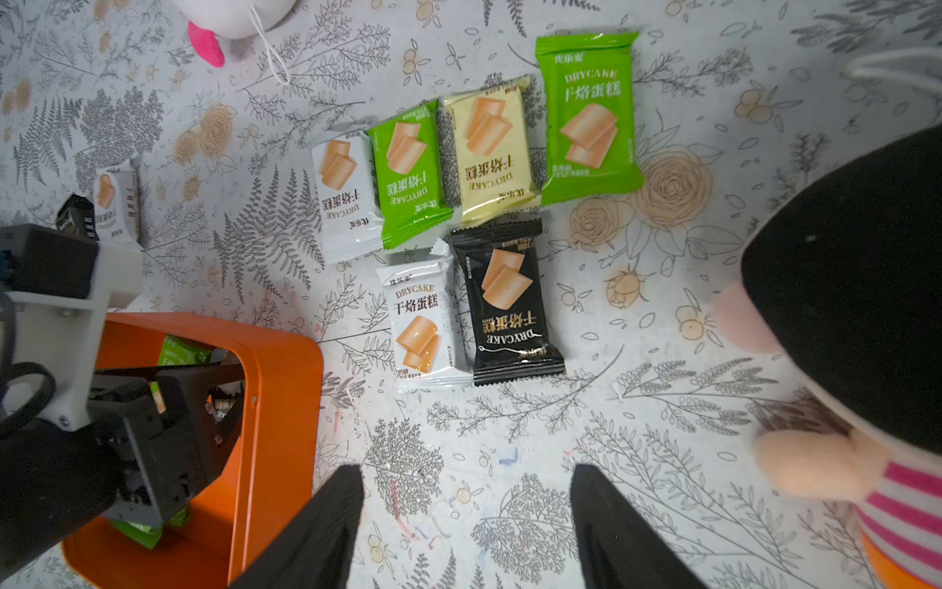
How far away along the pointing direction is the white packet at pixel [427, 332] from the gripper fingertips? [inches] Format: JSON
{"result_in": 4.4}
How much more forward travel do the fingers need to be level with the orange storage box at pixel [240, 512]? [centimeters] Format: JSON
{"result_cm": 5.8}
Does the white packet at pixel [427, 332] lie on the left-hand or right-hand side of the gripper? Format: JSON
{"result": "left"}
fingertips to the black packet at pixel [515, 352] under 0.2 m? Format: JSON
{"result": true}
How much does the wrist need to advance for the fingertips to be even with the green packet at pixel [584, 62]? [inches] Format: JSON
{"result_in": 5.9}
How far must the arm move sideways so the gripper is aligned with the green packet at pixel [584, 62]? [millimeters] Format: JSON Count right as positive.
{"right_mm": 62}
